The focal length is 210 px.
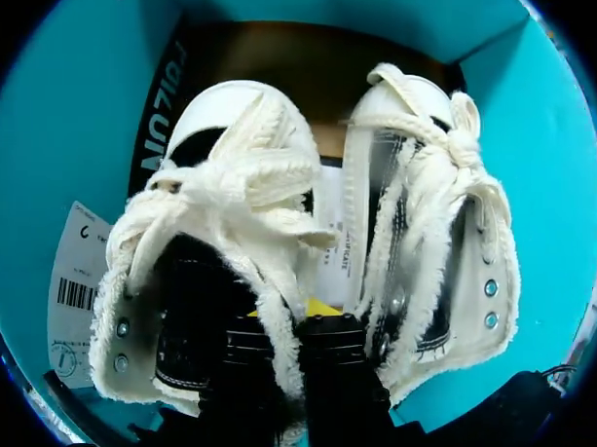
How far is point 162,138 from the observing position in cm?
11.8

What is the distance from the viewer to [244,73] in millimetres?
130

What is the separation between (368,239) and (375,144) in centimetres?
5.1

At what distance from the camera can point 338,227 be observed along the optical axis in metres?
0.146

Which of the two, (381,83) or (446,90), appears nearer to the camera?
(381,83)

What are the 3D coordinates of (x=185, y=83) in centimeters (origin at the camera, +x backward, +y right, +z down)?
(-12.6, -9.6, -12.0)

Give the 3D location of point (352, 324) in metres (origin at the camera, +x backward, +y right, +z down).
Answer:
(-0.077, 0.022, 0.042)

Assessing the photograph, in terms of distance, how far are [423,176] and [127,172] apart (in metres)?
0.157

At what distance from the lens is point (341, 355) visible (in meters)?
0.066

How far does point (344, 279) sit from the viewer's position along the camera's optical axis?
15.0 centimetres

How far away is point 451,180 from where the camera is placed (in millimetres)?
65

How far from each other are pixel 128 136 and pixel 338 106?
14.8cm

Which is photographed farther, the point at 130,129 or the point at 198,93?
the point at 198,93

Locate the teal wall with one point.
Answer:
(63, 108)

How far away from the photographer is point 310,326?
3.00 inches

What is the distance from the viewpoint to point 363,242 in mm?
114

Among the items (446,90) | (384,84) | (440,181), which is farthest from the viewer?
(446,90)

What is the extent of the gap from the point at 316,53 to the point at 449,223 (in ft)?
0.538
